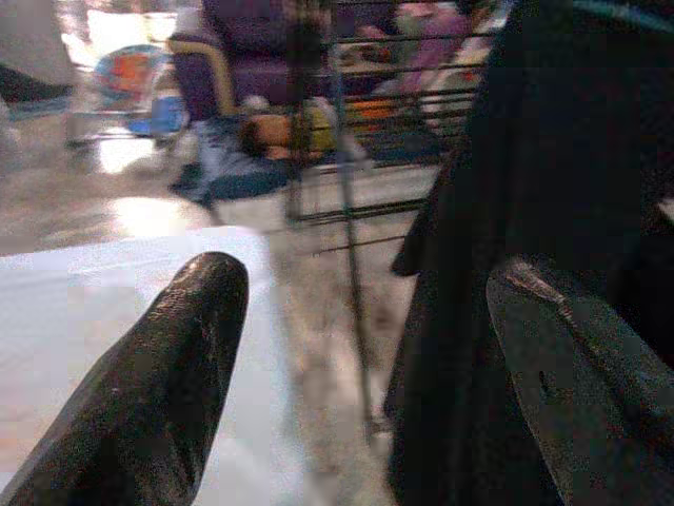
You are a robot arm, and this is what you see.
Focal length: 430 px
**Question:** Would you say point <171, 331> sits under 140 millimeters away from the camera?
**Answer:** Yes.

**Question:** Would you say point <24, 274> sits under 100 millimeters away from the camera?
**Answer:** No.

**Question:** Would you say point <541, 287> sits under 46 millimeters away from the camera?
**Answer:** No.

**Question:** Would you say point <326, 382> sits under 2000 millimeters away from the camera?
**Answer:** Yes.

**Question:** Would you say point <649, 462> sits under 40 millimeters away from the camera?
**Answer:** No.

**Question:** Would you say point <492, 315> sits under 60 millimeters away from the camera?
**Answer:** No.

